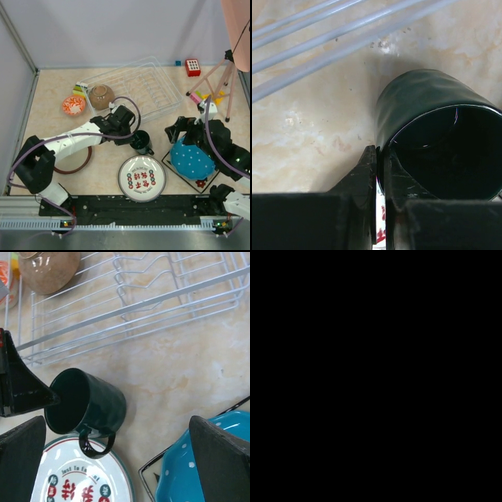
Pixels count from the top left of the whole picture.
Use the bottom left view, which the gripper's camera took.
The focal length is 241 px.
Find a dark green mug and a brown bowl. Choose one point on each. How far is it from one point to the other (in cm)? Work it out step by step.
Dark green mug: pixel (95, 407), depth ~ 30.5 cm
Brown bowl: pixel (49, 268), depth ~ 43.4 cm
Difference in the image plane ~ 26.1 cm
Depth difference = 43.4 - 30.5 = 12.9 cm
Straight-line distance = sqrt(difference in the image plane**2 + depth difference**2) = sqrt(26.1**2 + 12.9**2) = 29.1 cm
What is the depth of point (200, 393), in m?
0.346
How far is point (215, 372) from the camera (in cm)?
34.6
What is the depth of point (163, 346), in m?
0.388
